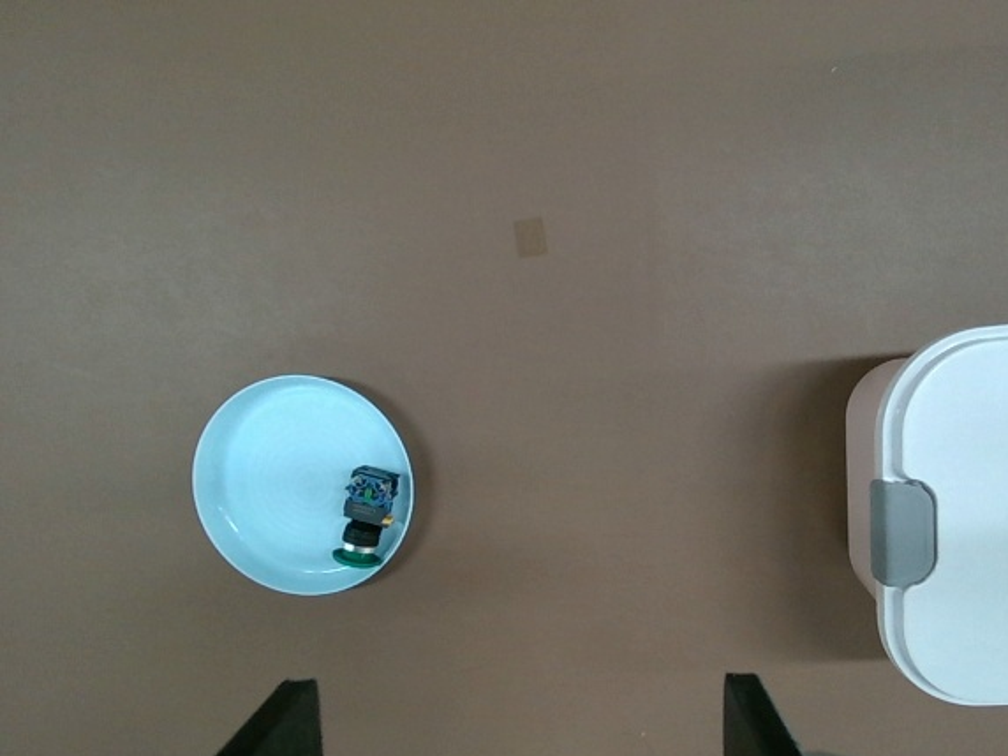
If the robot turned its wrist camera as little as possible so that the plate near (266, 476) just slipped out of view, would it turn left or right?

right

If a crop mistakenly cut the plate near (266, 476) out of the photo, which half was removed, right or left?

left

